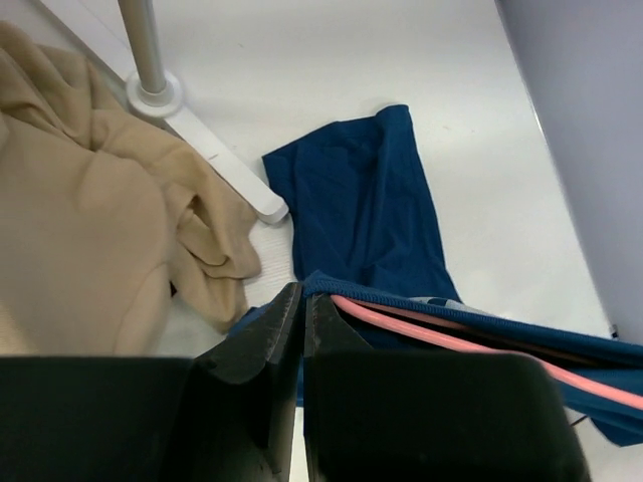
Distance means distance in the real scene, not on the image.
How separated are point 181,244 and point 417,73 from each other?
1.334 ft

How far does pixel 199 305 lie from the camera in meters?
0.386

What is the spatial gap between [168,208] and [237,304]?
11.9 cm

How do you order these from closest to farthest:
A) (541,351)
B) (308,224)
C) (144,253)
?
1. (541,351)
2. (144,253)
3. (308,224)

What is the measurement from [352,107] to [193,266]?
11.43 inches

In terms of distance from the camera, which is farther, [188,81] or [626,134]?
[626,134]

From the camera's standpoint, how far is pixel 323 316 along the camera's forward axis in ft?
0.348

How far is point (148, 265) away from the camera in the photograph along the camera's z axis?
0.900 feet

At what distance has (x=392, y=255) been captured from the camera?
483mm

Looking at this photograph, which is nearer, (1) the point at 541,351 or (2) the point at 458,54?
(1) the point at 541,351

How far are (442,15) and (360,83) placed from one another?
0.201 m

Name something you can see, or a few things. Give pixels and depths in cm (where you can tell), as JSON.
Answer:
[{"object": "t-shirt", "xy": [362, 211], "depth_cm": 48.0}, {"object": "tan garment", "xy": [90, 231], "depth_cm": 30.6}, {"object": "hanger", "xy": [452, 339]}]

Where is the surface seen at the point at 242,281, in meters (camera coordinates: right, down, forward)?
(-0.081, 0.037, 0.425)

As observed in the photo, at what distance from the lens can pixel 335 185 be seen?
0.468 m

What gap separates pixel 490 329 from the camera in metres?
0.143

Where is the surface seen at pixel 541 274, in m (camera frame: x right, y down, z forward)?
(0.331, 0.041, 0.576)

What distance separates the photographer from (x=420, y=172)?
51.8 cm

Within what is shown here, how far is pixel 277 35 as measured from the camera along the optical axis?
1.622ft
